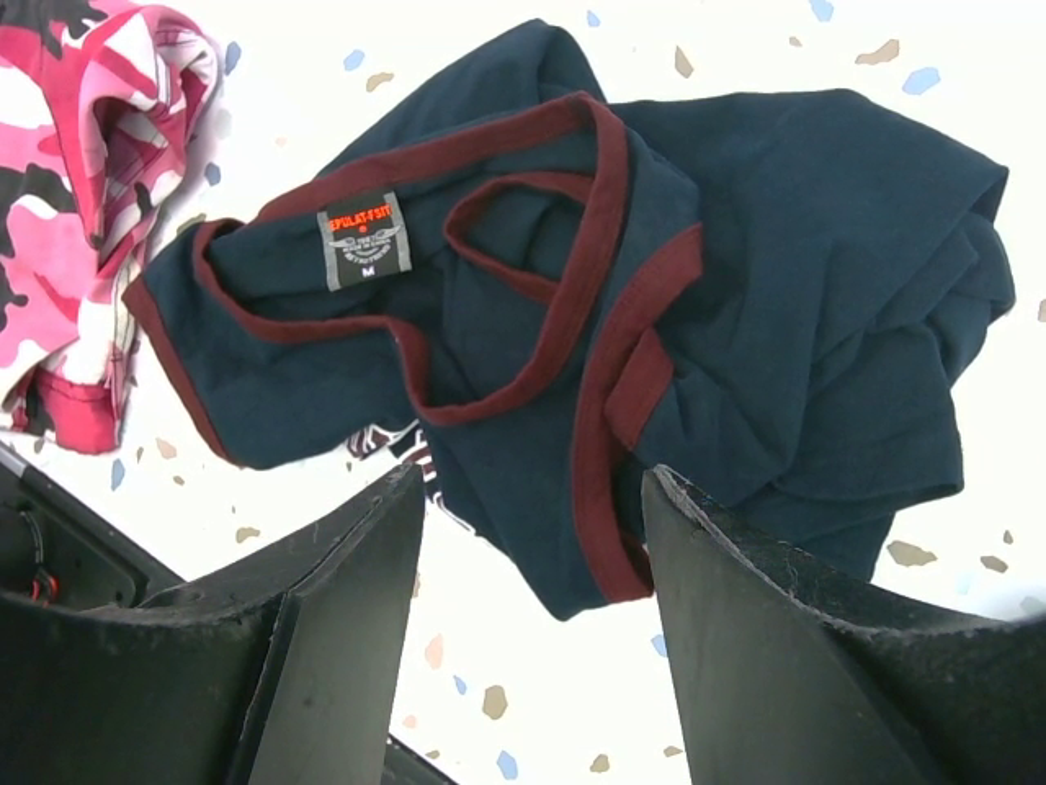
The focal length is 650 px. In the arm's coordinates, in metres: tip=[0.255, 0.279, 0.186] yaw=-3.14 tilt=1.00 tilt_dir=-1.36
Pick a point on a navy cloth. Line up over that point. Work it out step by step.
Navy cloth: at (742, 290)
Spot straight below the gripper: (622, 472)
Error right in the picture ≈ 0.048 m
Error up in the picture ≈ 0.069 m
Picture right, in the arm's axes = (cos(yaw), sin(yaw)) = (cos(-3.14), sin(-3.14)) = (-1.000, -0.002)
Picture up, in the arm's axes = (-sin(yaw), cos(yaw)) = (0.002, -1.000)
Move = error right * picture right + error up * picture up = 0.048 * (-1.000, -0.002) + 0.069 * (0.002, -1.000) = (-0.048, -0.069) m
New position = tip + move = (0.255, 0.279) + (-0.048, -0.069) = (0.207, 0.210) m
Length of the move = sqrt((-0.048)^2 + (-0.069)^2) = 0.084 m
Lined up before the move (within 0.02 m)? 0.084 >= 0.02, so no
